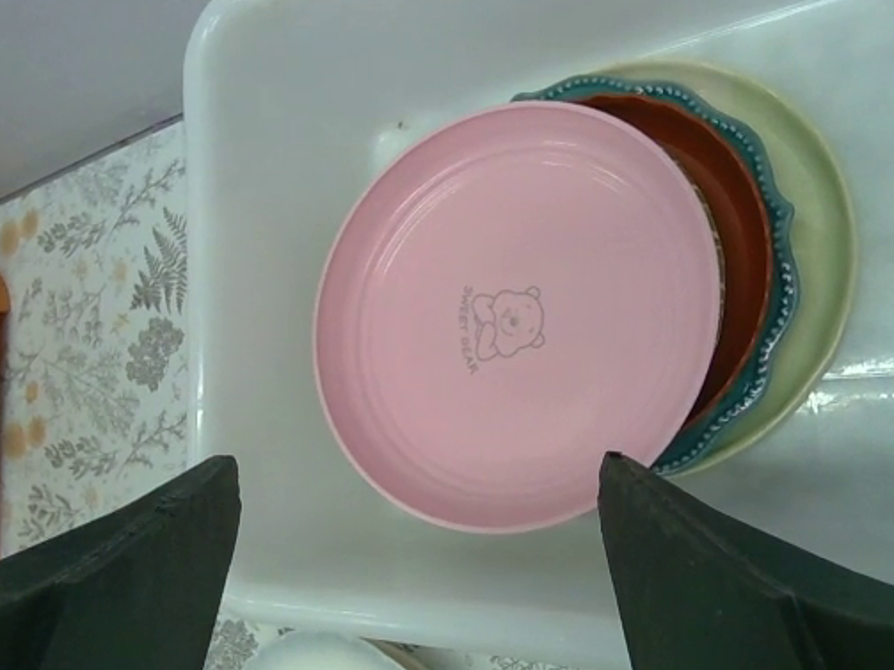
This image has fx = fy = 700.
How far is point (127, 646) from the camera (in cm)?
9.3
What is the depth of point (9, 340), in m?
0.681
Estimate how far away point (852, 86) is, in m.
0.309
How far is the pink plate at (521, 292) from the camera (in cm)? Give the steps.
True span ≈ 19.6 cm
Opposite edges: (343, 449), (688, 185)
Span in the image = √((688 − 343)² + (449 − 185)²) = 434 px
Depth = focal length × true span / span in the image = 700 × 19.6 / 434 = 31.6 cm
